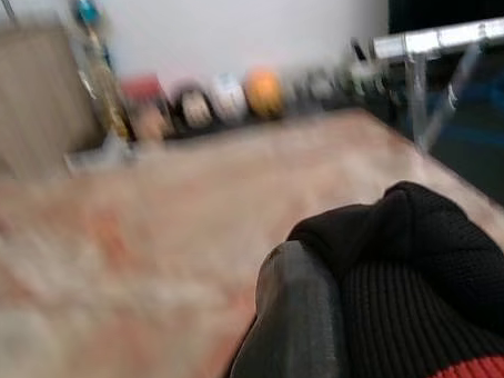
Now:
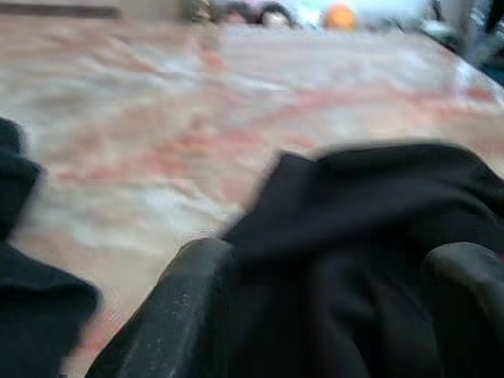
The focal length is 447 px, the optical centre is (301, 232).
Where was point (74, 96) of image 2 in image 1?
out of view
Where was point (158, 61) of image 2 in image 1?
[41, 273]
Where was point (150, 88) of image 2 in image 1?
[24, 347]
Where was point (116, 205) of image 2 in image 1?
out of view
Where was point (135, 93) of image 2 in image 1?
[4, 369]
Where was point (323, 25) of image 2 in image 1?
[247, 93]
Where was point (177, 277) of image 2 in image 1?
on the gripper
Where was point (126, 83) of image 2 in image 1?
out of view
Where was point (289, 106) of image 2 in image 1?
[222, 335]
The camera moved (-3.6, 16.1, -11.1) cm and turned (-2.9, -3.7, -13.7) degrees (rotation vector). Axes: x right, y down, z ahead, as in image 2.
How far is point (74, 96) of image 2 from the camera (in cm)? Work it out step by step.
Same point in image 1: out of view, so can't triangulate
Depth ≈ 40.8 cm
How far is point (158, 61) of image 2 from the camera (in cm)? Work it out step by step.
Same point in image 1: (41, 273)
Lens distortion: small
With the camera's turn undone = (41, 273) rotated by (2.9, 3.7, 13.7) degrees = (78, 192)
Shift in y = 192 - 61 = 131 px
Pixels from centre = 192 - 232 = -40 px
Depth = (focal length × move down - pixels from centre × move ahead) / shift = (447 × 16.1 - (-40) × (-11.1)) / 131 = (7196.7 - 444) / 131 = 6752.7 / 131 = 51.5 cm
